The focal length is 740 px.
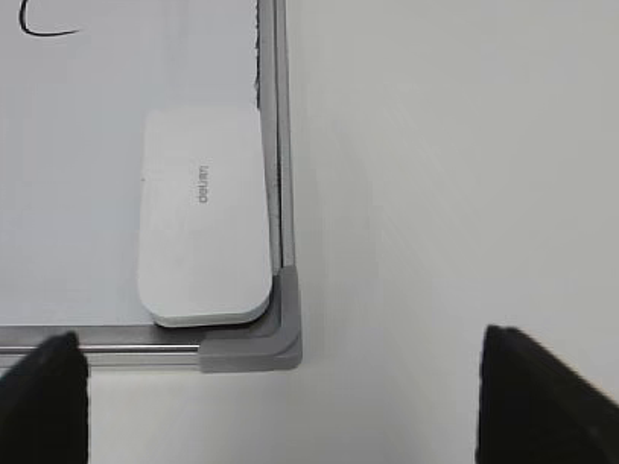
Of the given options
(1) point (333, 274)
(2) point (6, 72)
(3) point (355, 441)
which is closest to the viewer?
(3) point (355, 441)

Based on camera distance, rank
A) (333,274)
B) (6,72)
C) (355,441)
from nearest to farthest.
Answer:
(355,441) < (333,274) < (6,72)

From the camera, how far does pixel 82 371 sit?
117 millimetres

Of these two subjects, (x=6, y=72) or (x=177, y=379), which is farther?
(x=6, y=72)

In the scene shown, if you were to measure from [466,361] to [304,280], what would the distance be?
8.7 cm

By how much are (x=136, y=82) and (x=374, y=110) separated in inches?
5.63

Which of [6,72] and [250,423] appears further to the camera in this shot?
[6,72]

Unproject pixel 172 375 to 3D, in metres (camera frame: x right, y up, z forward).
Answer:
(-0.064, -0.066, 0.345)

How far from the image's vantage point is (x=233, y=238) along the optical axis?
1.163 ft

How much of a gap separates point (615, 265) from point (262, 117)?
0.207 metres

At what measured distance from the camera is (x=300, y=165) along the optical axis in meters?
0.420

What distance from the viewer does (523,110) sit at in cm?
45.3

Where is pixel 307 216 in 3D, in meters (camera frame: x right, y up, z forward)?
(-0.001, 0.008, 0.400)

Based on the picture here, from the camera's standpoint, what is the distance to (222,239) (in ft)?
1.160

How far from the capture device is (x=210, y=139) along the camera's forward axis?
1.315ft

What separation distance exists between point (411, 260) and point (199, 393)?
0.419ft

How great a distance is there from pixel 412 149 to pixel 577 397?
342 millimetres

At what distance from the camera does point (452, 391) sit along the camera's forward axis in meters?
0.349

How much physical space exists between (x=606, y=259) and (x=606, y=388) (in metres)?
0.074

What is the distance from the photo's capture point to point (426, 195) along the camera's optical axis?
1.353ft

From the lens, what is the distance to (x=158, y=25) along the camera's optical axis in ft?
1.536

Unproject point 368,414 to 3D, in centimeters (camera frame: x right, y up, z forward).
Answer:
(2.7, -8.3, 34.0)

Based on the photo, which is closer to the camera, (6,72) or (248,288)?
(248,288)
